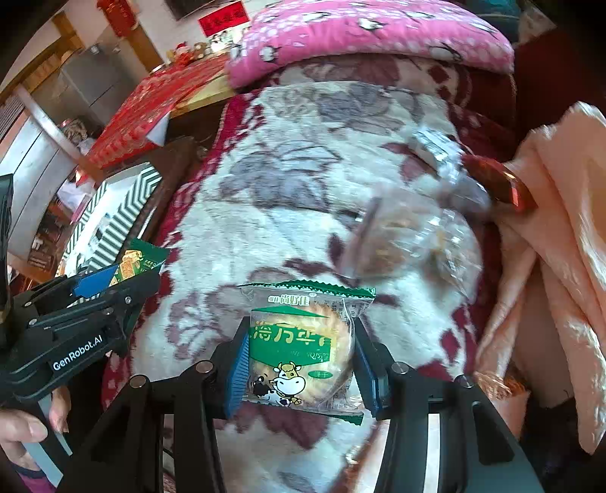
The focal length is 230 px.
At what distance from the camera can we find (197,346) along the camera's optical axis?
17.7cm

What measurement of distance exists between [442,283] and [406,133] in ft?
0.69

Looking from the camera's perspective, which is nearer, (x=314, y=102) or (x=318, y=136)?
(x=318, y=136)

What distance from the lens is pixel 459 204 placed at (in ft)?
0.50

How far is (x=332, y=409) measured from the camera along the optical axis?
9.0cm

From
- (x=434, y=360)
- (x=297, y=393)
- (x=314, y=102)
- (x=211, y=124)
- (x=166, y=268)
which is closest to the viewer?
(x=297, y=393)

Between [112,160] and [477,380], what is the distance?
4.283ft

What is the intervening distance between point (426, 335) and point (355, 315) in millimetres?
83

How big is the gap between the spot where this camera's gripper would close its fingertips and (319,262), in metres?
0.07

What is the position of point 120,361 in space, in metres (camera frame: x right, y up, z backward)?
(-0.220, -0.122, -0.204)

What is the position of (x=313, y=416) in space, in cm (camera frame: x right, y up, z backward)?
(1.0, -10.9, -13.8)

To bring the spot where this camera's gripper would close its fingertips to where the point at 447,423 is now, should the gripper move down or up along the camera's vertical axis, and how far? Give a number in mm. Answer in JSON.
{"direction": "down", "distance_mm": 18}

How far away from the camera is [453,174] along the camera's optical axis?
160 millimetres

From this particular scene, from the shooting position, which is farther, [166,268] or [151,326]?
[166,268]

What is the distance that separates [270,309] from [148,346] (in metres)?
0.18

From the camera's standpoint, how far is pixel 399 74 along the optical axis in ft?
0.83

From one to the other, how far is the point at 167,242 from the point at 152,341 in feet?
0.40

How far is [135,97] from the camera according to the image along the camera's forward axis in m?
1.01

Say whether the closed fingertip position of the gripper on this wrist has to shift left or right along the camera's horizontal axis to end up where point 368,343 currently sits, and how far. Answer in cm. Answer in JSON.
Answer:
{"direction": "right", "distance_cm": 2.8}

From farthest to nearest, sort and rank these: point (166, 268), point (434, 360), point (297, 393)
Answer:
point (166, 268) → point (434, 360) → point (297, 393)

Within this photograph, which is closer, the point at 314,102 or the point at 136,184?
the point at 136,184

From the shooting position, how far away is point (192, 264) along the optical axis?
0.722ft

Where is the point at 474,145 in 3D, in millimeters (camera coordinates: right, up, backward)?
(249, 166, -232)

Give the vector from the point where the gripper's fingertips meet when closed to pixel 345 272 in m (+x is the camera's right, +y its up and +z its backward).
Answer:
(0.034, 0.028, -0.047)

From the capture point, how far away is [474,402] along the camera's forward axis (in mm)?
50

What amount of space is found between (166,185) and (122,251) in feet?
0.40

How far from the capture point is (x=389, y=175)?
21.6 cm
